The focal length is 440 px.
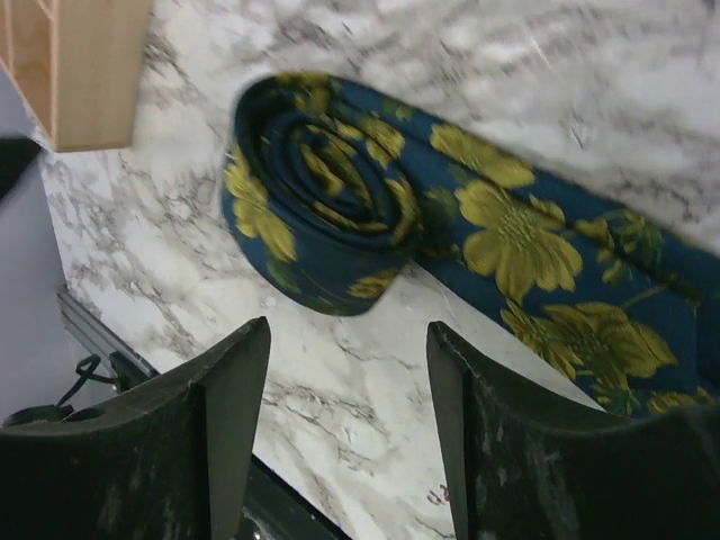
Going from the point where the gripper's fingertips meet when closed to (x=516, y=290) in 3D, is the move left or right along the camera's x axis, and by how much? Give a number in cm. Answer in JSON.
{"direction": "right", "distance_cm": 5.9}

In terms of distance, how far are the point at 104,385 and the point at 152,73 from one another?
0.414 metres

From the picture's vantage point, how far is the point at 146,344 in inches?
18.04

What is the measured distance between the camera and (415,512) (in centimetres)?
24.7

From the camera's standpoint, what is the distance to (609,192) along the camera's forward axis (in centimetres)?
14.0

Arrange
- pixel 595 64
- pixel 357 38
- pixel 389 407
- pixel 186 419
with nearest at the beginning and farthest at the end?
pixel 186 419
pixel 595 64
pixel 357 38
pixel 389 407

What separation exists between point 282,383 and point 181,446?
0.752 feet

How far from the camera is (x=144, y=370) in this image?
48.6cm

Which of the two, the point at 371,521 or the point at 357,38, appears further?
the point at 371,521

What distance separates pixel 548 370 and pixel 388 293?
79mm

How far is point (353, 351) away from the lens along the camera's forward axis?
243mm

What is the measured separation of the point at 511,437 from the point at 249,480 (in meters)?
0.382

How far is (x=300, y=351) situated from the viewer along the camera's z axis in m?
0.276

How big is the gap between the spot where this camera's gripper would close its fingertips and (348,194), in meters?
0.052

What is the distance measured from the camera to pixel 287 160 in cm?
16.6

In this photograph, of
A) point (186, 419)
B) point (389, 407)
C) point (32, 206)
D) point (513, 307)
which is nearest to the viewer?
point (186, 419)

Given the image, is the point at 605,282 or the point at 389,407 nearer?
the point at 605,282

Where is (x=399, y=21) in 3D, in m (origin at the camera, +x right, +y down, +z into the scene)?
(0.014, -0.098, 0.171)

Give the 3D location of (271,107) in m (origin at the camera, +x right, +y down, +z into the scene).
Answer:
(-0.037, -0.066, 0.175)

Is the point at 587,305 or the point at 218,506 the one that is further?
the point at 587,305

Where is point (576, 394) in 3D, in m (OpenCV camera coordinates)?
(0.080, 0.046, 0.165)

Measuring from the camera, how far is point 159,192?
13.54 inches

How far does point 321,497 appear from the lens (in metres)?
0.311

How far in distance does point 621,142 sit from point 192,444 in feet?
0.467

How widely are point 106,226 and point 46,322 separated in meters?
0.313

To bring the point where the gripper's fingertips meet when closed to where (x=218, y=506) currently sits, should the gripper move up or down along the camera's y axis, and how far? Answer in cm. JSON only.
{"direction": "down", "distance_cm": 3.2}

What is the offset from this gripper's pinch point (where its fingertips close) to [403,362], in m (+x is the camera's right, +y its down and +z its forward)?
(0.026, 0.025, 0.072)
